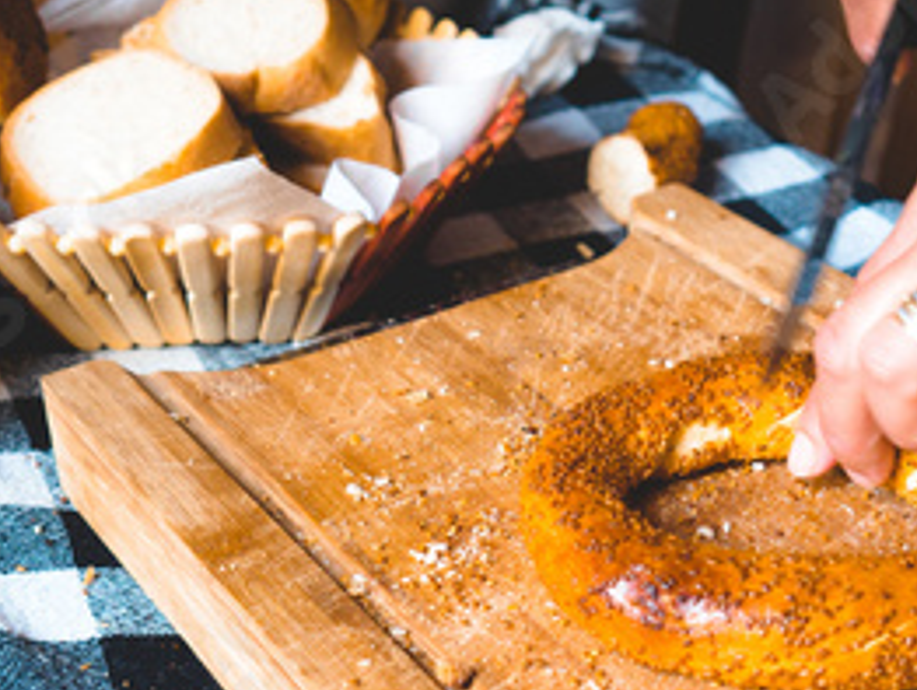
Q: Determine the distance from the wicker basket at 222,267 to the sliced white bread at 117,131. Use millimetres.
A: Approximately 63 mm
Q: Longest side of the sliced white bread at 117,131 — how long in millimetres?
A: Approximately 83 mm
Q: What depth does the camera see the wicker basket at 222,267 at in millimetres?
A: Approximately 605 mm
